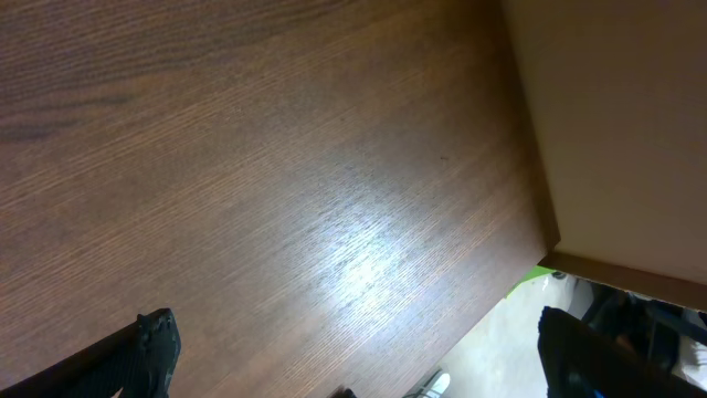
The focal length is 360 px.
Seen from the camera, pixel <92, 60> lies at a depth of 227 mm.
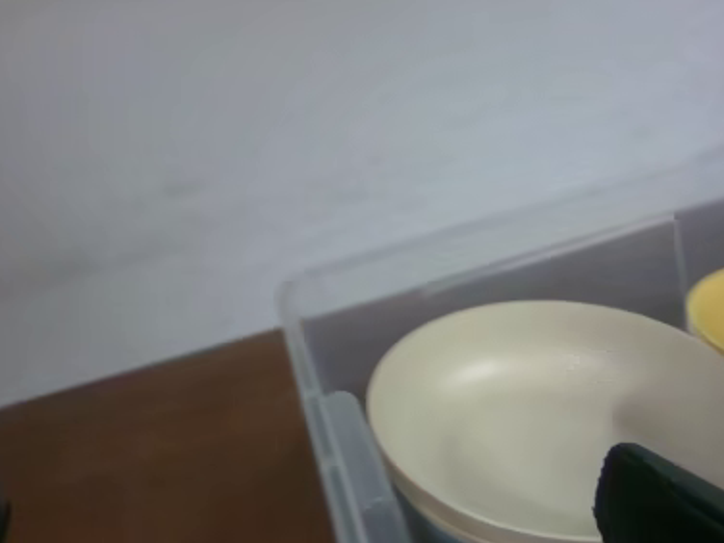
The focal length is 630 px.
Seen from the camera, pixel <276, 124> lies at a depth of 562 mm.
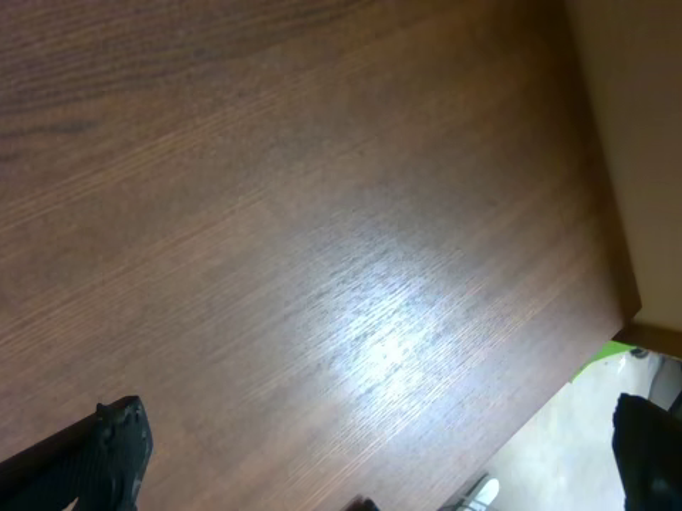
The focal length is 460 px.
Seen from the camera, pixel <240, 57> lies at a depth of 276 mm.
